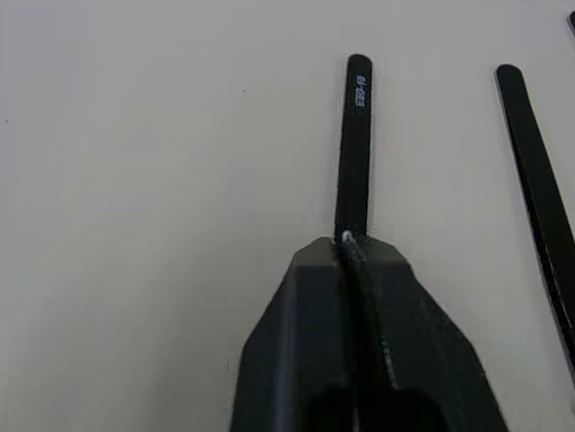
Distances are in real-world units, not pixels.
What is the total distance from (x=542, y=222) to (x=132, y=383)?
103 mm

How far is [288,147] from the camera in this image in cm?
12.8

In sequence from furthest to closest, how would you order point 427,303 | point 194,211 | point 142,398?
point 194,211, point 142,398, point 427,303

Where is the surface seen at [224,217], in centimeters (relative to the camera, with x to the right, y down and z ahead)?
(-1.6, 0.0, 11.4)

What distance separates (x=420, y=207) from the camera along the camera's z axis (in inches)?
4.57

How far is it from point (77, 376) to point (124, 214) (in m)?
0.040

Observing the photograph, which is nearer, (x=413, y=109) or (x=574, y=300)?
(x=574, y=300)

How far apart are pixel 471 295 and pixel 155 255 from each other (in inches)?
2.92

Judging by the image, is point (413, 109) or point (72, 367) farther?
point (413, 109)

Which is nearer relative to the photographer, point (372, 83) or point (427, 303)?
point (427, 303)

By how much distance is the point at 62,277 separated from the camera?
10.6 cm

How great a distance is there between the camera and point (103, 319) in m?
0.101

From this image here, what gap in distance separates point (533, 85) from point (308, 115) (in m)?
0.077

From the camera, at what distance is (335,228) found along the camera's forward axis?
0.108 m

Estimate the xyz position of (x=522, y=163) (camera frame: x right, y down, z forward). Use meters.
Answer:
(0.065, -0.014, 0.122)

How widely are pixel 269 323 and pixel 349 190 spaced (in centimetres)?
5.2

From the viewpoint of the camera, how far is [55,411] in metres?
0.090

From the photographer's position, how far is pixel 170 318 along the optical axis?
0.329 ft

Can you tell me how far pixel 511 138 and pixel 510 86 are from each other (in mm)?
21

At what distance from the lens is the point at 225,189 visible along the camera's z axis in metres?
0.119

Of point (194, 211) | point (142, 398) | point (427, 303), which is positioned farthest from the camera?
point (194, 211)

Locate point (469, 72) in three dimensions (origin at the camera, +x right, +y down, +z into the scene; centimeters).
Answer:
(6.1, -4.8, 14.8)

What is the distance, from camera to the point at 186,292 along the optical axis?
10.4 cm
